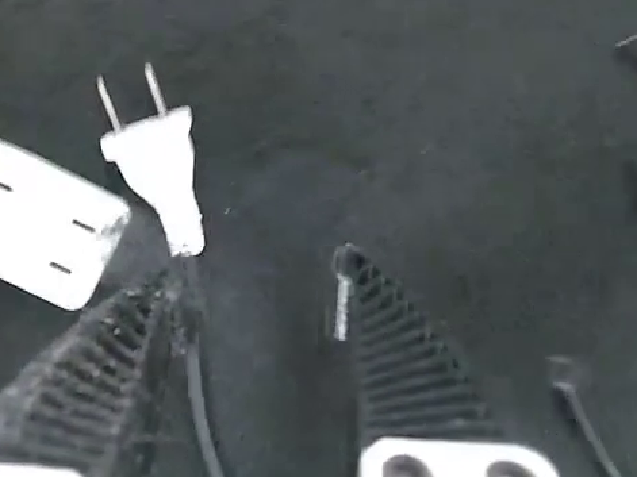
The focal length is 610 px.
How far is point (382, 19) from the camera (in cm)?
18.3
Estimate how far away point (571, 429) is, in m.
0.196
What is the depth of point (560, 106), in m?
0.192
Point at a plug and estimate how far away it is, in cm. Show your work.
Location: (152, 152)
Endpoints: (117, 164), (194, 156)
Apparent size = √((194 − 117)² + (164 − 156)²) = 77 px
True size ≈ 2.2 cm
Distance = focal length × true size ÷ apparent size = 610 × 2.2 ÷ 77 = 17.4 cm
